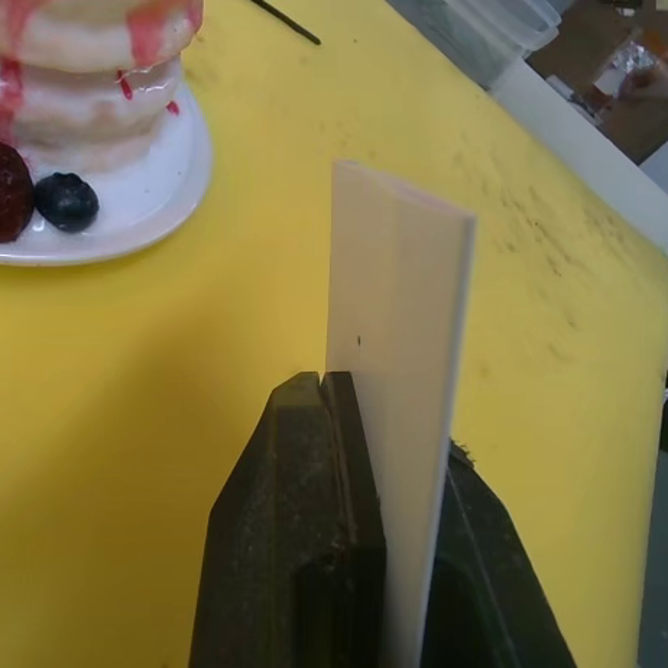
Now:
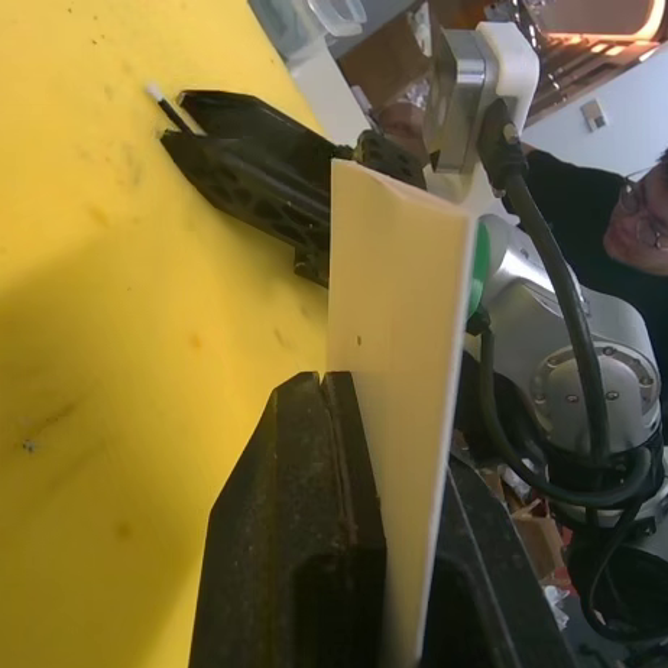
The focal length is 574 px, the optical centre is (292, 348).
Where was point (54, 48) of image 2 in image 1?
[320, 160]
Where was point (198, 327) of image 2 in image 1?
[481, 357]
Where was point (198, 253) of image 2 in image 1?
hidden
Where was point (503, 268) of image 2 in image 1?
out of view
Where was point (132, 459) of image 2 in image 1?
hidden
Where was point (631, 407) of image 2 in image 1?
out of view
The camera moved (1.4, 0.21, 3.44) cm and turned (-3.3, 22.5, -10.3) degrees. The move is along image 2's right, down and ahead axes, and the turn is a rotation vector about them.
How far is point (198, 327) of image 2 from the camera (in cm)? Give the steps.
Match in image 1: (481, 357)
Lens distortion: small
Corrected for the turn = (481, 357) rotated by (3.3, -22.5, 10.3) degrees = (249, 336)
Parallax in x = 249 − 198 = 51 px
Pixels from centre = 249 − 292 = -43 px
Depth = (focal length × move right − pixels from centre × move ahead) / parallax = (574 × 1.4 − (-43) × 3.44) / 51 = (803.6 − (-147.92)) / 51 = 951.52 / 51 = 18.7 cm
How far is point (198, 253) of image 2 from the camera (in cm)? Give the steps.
Match in image 1: hidden, so can't triangulate
Depth by eye ≈ 20.1 cm
